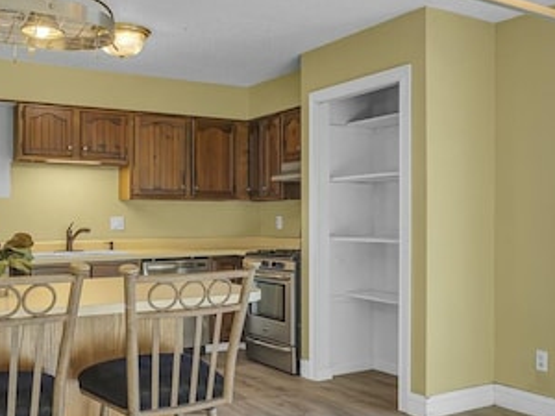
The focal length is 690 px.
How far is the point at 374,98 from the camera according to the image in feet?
16.9

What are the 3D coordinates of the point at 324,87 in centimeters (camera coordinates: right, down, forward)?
(34, -86, 500)

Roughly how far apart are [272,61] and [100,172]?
5.98 feet

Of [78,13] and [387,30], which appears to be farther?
[387,30]

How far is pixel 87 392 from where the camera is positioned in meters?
2.28

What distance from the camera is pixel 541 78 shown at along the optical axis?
4118 millimetres

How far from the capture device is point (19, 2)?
7.54 ft

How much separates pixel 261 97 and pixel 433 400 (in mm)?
3354

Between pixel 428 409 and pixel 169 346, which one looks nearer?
pixel 169 346

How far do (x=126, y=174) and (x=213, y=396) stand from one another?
157 inches

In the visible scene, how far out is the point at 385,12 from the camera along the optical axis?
424 cm

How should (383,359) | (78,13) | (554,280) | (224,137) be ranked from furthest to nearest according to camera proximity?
(224,137) → (383,359) → (554,280) → (78,13)

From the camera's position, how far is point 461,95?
168 inches

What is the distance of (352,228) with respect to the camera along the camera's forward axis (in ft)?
17.3

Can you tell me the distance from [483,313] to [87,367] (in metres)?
2.78

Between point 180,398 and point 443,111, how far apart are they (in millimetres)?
2653

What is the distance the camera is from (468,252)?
430 centimetres

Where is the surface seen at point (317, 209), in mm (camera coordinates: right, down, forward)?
(294, 17, 5099)

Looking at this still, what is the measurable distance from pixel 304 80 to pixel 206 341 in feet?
7.20

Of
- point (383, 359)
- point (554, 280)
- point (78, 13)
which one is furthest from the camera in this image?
point (383, 359)

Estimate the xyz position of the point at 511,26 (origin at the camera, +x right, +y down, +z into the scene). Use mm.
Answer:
(1447, -1117, 4318)

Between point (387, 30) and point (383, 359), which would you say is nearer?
point (387, 30)

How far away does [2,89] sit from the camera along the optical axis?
17.8ft
